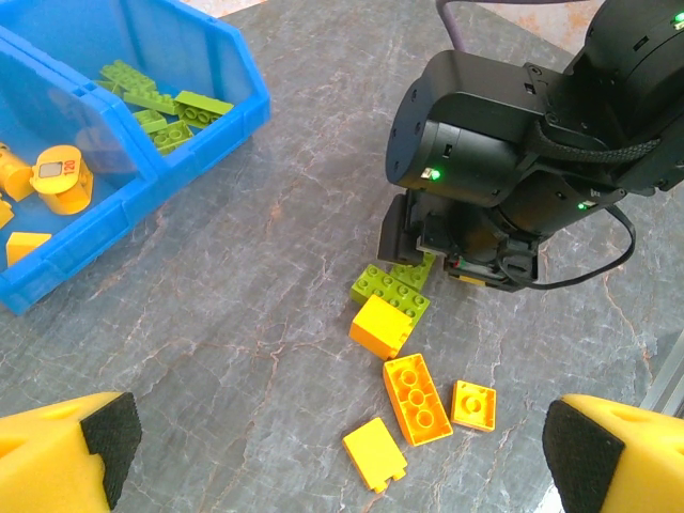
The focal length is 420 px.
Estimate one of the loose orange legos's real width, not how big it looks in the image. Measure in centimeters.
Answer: Around 3.6 cm
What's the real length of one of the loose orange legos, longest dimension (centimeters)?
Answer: Around 6.5 cm
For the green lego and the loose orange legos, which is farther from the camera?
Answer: The green lego
